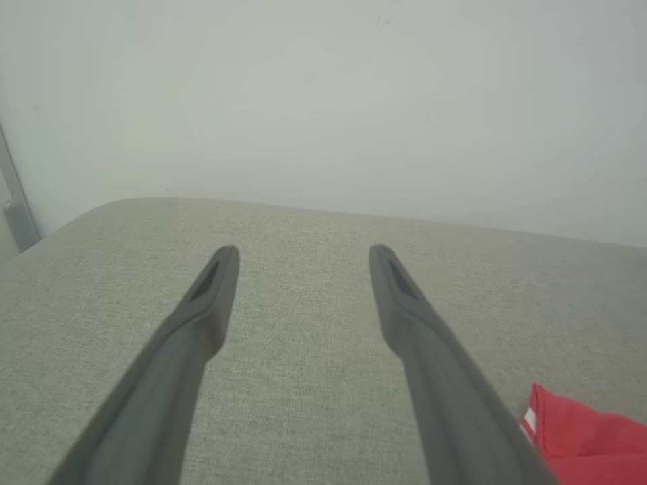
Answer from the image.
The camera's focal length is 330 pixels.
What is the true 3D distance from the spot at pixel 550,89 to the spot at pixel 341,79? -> 34 cm
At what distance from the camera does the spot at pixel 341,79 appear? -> 53 cm
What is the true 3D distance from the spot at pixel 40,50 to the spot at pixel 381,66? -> 60 cm
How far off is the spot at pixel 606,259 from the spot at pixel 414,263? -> 26 cm
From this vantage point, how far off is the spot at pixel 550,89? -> 52 cm
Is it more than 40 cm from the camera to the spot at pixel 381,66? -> Yes
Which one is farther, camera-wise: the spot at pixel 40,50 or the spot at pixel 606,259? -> The spot at pixel 40,50
